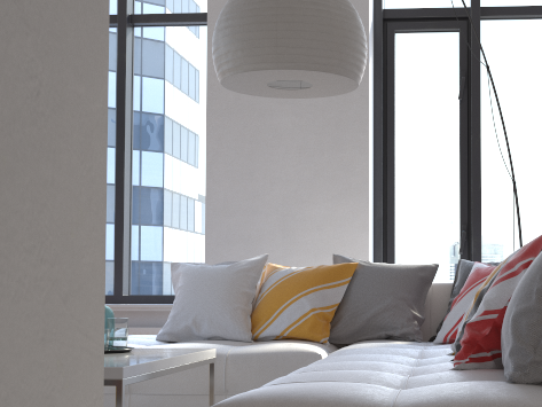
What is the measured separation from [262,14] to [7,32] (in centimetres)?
349

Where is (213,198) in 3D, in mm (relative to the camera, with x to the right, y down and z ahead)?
(-343, -26, 6264)

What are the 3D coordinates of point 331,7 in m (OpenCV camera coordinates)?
(0.23, -0.72, 3.77)

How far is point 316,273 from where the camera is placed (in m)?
4.96

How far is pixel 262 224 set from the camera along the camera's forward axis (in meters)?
6.19

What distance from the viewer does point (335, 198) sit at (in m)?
6.13

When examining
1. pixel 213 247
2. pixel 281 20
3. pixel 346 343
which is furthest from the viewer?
pixel 213 247

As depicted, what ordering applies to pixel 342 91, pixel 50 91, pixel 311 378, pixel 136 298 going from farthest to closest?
pixel 136 298 > pixel 342 91 > pixel 311 378 > pixel 50 91

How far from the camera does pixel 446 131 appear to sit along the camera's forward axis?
6507mm

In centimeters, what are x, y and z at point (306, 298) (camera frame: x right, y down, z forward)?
(17, 45, 485)

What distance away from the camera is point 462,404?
207cm

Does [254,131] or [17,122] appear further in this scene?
[254,131]

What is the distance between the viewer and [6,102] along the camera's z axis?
0.29m

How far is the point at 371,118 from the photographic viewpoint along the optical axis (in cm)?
634

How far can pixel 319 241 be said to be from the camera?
6122 mm

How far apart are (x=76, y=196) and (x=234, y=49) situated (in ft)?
11.4

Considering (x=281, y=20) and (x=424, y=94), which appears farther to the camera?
(x=424, y=94)

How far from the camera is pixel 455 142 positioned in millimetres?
6489

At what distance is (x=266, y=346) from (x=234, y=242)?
1.89 meters

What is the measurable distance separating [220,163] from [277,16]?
2626 mm

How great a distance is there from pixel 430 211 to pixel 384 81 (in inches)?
35.2

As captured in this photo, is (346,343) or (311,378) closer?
(311,378)

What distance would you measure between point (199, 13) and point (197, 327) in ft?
8.57
